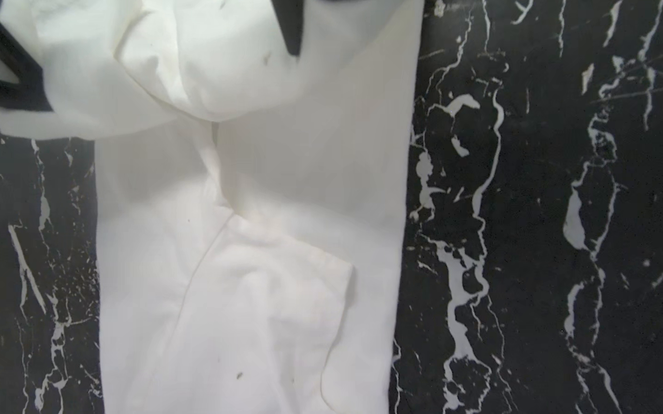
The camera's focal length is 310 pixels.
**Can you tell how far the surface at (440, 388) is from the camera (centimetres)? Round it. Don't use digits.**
Eighteen centimetres.

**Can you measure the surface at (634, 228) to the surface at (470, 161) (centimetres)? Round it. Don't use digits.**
Eight centimetres.

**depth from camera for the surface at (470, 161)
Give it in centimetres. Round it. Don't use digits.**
Seventeen centimetres.

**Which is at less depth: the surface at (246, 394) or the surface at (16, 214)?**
The surface at (246, 394).

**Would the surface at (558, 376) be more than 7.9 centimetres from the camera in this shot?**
Yes.

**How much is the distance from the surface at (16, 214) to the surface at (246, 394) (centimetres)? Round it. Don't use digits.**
Twenty-five centimetres.

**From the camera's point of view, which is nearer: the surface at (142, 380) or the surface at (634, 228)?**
The surface at (634, 228).

